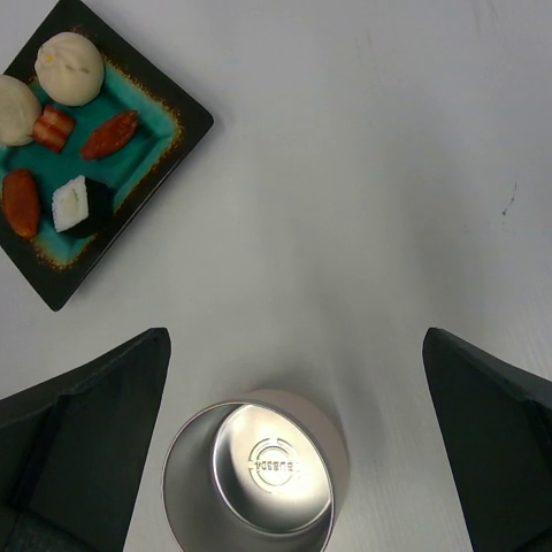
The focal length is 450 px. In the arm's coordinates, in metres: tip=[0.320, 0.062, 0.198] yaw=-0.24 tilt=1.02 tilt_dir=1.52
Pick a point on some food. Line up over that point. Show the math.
Food: pixel (70, 67)
Going straight down, the gripper lands at: (372, 337)
Gap right in the image ~ -0.234 m
Gap up in the image ~ 0.222 m
Image right, in the arm's axes = (cos(yaw), sin(yaw)) = (cos(-0.24), sin(-0.24)) = (0.971, -0.238)
Image up, in the arm's axes = (-sin(yaw), cos(yaw)) = (0.238, 0.971)
Move = gap right * image right + gap up * image up = -0.234 * (0.971, -0.238) + 0.222 * (0.238, 0.971) = (-0.174, 0.271) m
New position = tip + move = (0.320, 0.062) + (-0.174, 0.271) = (0.146, 0.333) m
Length of the move = sqrt((-0.174)**2 + 0.271**2) = 0.322 m
Lined up before moving (within 0.02 m)? 0.322 >= 0.02, so no
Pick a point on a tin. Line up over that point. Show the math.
Tin: pixel (273, 466)
Going straight down, the gripper lands at: (372, 337)
Gap right in the image ~ -0.075 m
Gap up in the image ~ -0.094 m
Image right, in the arm's axes = (cos(yaw), sin(yaw)) = (cos(-0.24), sin(-0.24)) = (0.971, -0.238)
Image up, in the arm's axes = (-sin(yaw), cos(yaw)) = (0.238, 0.971)
Move = gap right * image right + gap up * image up = -0.075 * (0.971, -0.238) + (-0.094) * (0.238, 0.971) = (-0.095, -0.073) m
New position = tip + move = (0.320, 0.062) + (-0.095, -0.073) = (0.225, -0.011) m
Length of the move = sqrt((-0.095)**2 + (-0.073)**2) = 0.120 m
Lined up before moving (within 0.02 m)? 0.120 >= 0.02, so no
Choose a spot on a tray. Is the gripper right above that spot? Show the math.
Tray: pixel (186, 115)
Going straight down, the gripper lands at: (372, 337)
Gap right in the image ~ -0.139 m
Gap up in the image ~ 0.176 m
Image right, in the arm's axes = (cos(yaw), sin(yaw)) = (cos(-0.24), sin(-0.24)) = (0.971, -0.238)
Image up, in the arm's axes = (-sin(yaw), cos(yaw)) = (0.238, 0.971)
Move = gap right * image right + gap up * image up = -0.139 * (0.971, -0.238) + 0.176 * (0.238, 0.971) = (-0.093, 0.204) m
New position = tip + move = (0.320, 0.062) + (-0.093, 0.204) = (0.227, 0.266) m
Length of the move = sqrt((-0.093)**2 + 0.204**2) = 0.224 m
Lined up (within 0.02 m)? 0.224 >= 0.02, so no
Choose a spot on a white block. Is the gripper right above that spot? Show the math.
White block: pixel (73, 204)
Going straight down, the gripper lands at: (372, 337)
Gap right in the image ~ -0.230 m
Gap up in the image ~ 0.107 m
Image right, in the arm's axes = (cos(yaw), sin(yaw)) = (cos(-0.24), sin(-0.24)) = (0.971, -0.238)
Image up, in the arm's axes = (-sin(yaw), cos(yaw)) = (0.238, 0.971)
Move = gap right * image right + gap up * image up = -0.230 * (0.971, -0.238) + 0.107 * (0.238, 0.971) = (-0.198, 0.159) m
New position = tip + move = (0.320, 0.062) + (-0.198, 0.159) = (0.122, 0.221) m
Length of the move = sqrt((-0.198)**2 + 0.159**2) = 0.254 m
Lined up (within 0.02 m)? 0.254 >= 0.02, so no
